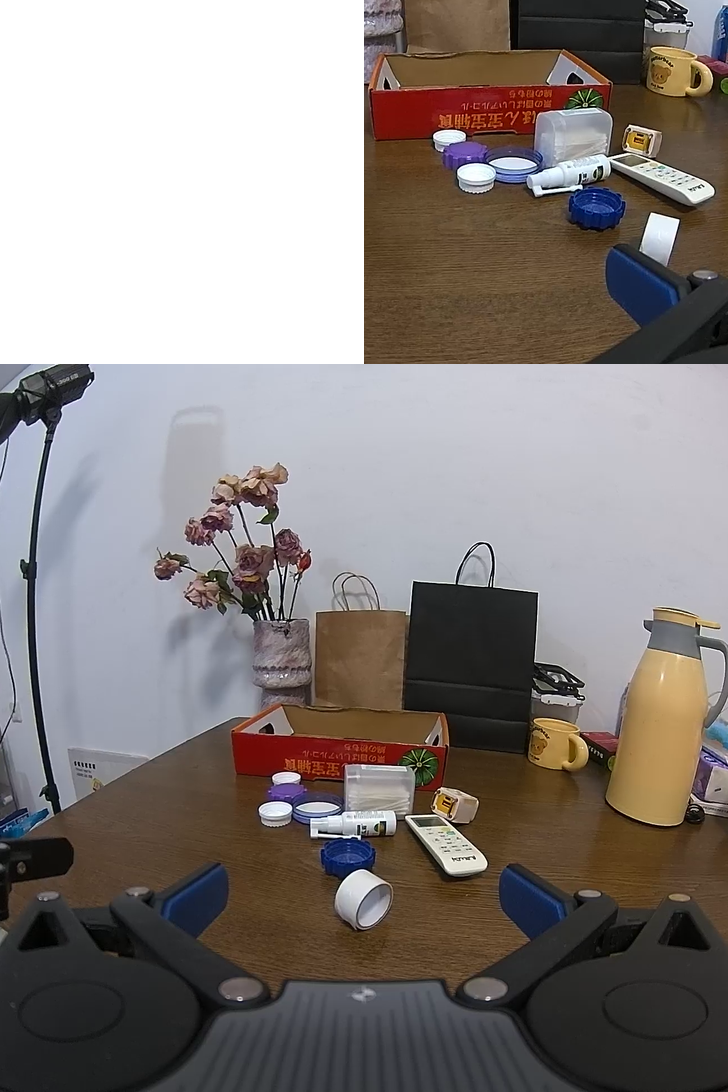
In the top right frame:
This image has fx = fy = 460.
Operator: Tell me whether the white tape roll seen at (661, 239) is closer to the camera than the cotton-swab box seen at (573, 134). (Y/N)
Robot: Y
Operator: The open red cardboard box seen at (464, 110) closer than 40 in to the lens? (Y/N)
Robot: Y
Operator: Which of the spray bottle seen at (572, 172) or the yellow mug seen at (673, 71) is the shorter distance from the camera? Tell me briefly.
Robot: The spray bottle.
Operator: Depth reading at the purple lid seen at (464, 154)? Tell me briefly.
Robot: It's 20.6 in away.
